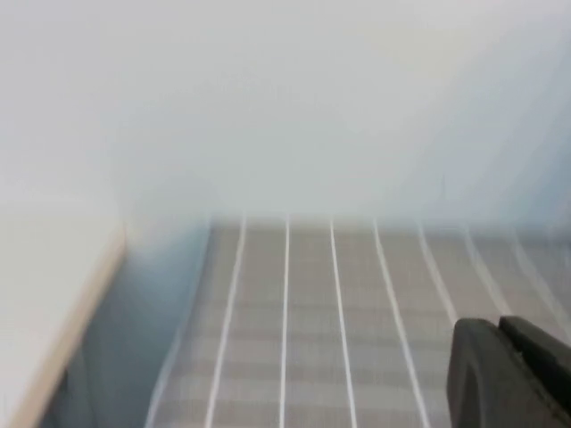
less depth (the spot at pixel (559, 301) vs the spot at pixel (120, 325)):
the spot at pixel (559, 301)
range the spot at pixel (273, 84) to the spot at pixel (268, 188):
11.1 centimeters
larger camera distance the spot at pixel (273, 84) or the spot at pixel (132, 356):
the spot at pixel (132, 356)
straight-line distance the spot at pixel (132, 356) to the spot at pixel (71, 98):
31.8 centimeters
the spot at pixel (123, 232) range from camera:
59.1 centimeters
